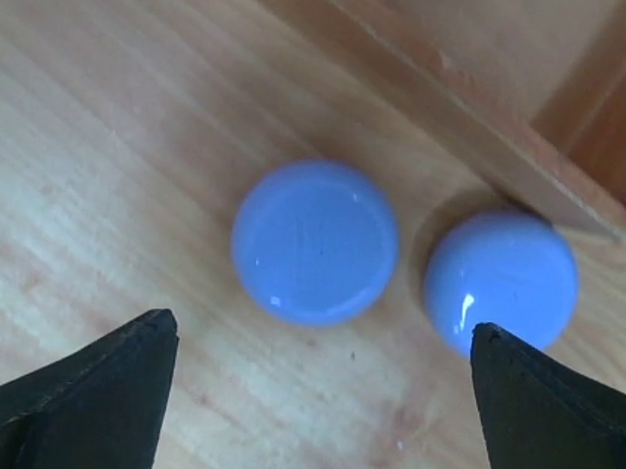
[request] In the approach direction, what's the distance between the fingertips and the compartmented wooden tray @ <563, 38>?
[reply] Looks like 9.0 cm.
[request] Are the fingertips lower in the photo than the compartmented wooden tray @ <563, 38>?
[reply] Yes.
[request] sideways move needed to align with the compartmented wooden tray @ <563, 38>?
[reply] It's 7.5 cm to the right.
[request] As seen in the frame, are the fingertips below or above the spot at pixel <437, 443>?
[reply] In the frame, the fingertips are above the spot at pixel <437, 443>.
